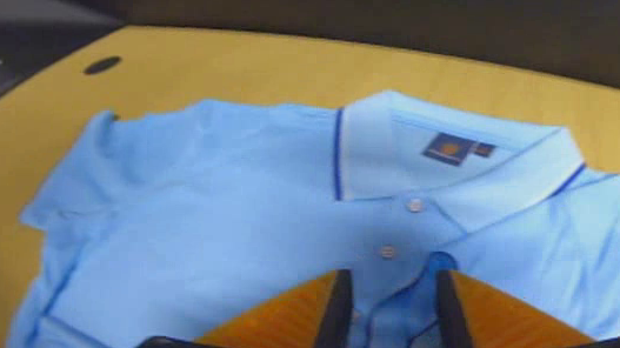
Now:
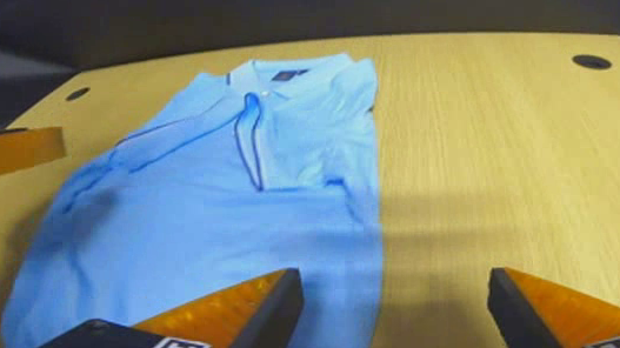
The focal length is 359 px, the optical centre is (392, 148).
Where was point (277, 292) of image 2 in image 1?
on the gripper
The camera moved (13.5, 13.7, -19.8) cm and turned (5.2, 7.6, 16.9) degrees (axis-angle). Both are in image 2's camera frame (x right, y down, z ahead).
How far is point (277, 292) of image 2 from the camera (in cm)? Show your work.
Match in image 1: it moves with the camera, so can't triangulate
Depth by eye ≈ 12.2 cm
